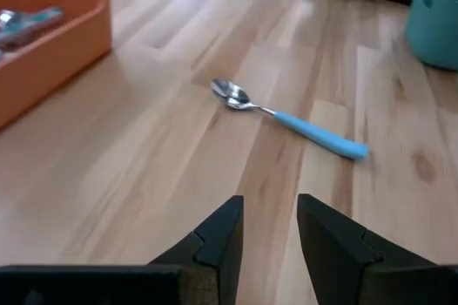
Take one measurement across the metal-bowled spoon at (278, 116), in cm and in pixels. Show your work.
True span ≈ 15.5 cm
Endpoints: (211, 85), (365, 157)
Span in pixels = √((365 − 211)² + (157 − 85)²) = 170 px
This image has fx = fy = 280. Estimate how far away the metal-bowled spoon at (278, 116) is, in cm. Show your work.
Depth = focal length × true span / span in pixels = 280 × 15.5 / 170 = 25.5 cm
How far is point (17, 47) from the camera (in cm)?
28.2
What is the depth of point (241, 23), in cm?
38.4
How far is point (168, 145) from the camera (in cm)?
23.1
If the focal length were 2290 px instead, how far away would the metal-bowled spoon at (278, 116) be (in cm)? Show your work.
Depth = focal length × true span / span in pixels = 2290 × 15.5 / 170 = 208.8 cm
